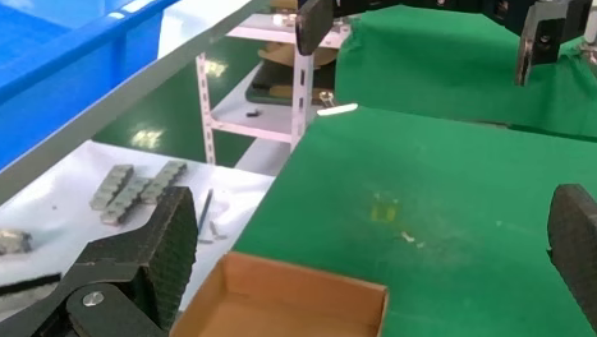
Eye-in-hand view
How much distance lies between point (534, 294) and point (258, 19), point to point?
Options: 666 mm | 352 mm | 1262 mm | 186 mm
1262 mm
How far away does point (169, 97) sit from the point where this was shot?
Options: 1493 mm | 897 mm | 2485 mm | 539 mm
2485 mm
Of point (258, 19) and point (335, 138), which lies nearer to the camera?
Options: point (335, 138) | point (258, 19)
point (335, 138)
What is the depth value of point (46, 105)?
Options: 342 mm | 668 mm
342 mm
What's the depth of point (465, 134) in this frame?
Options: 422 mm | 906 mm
906 mm
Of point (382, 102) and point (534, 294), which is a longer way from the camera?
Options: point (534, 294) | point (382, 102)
point (382, 102)
